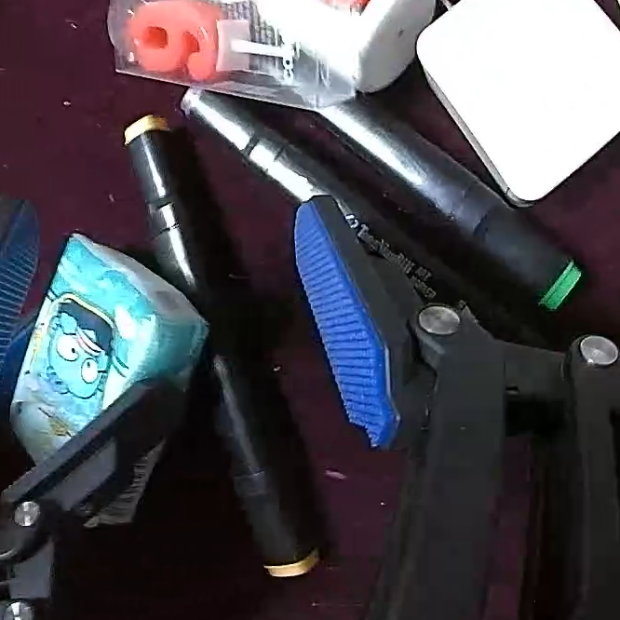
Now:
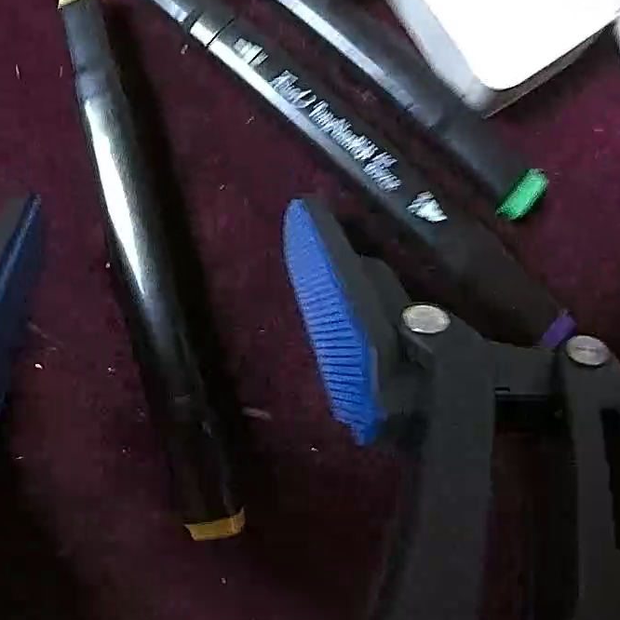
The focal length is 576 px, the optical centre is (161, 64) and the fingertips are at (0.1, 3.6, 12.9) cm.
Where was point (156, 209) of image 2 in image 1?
[225, 304]
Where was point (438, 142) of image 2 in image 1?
[478, 247]
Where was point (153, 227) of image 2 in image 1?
[222, 319]
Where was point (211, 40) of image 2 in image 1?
[270, 165]
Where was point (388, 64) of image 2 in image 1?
[429, 172]
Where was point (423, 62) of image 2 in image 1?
[461, 169]
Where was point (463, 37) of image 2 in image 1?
[494, 148]
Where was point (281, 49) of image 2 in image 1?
[331, 169]
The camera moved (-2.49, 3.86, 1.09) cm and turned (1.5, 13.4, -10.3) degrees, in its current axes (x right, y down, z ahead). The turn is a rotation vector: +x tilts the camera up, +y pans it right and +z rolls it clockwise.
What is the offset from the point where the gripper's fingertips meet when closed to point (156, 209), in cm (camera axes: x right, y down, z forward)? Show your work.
In image 1: (225, 304)
Lens distortion: too large to triangulate
Estimated depth ≈ 13.0 cm
Right of the camera = (x − centre x) × depth ÷ focal length = (156 − 161) × 13.0 ÷ 576 = -0.1 cm
Down from the camera = (y − centre y) × depth ÷ focal length = (209 − 64) × 13.0 ÷ 576 = 3.3 cm
From the fingertips = (right, down, depth) − fingertips = (-0.1, 3.3, 13.0) − (0.1, 3.6, 12.9) = (-0.2, -0.3, 0.1) cm
Between the fingers? yes
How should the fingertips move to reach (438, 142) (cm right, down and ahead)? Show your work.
In image 1: (478, 247)
Lens distortion: too large to triangulate
Estimated depth ≈ 11.6 cm
Right of the camera ≈ 6.1 cm
Down from the camera ≈ 1.7 cm
From the fingertips = (right, down, depth) − fingertips = (6.1, 1.7, 11.6) − (0.1, 3.6, 12.9) = (6.0, -1.9, -1.3) cm
Between the fingers? no
